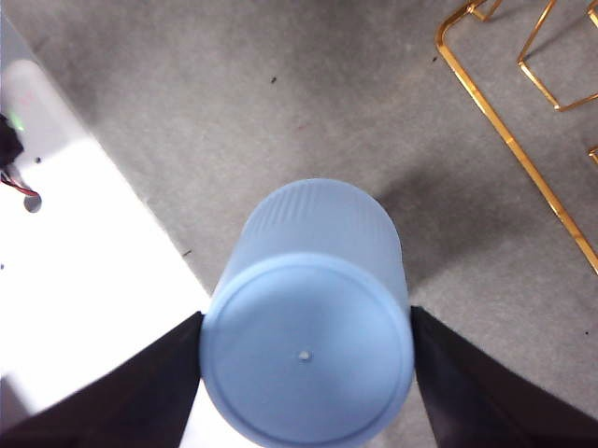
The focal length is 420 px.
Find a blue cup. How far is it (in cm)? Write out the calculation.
Pixel: (306, 350)
Edge pixels: (206, 315), (408, 311)
Size in the image = √((408 − 206)² + (315 − 311)²) = 202 px
Physical size ≈ 5.2 cm
Distance = focal length × physical size ÷ size in the image = 420 × 5.2 ÷ 202 = 10.8 cm
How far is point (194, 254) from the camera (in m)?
0.358
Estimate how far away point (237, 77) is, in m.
0.340
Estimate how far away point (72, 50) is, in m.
0.367
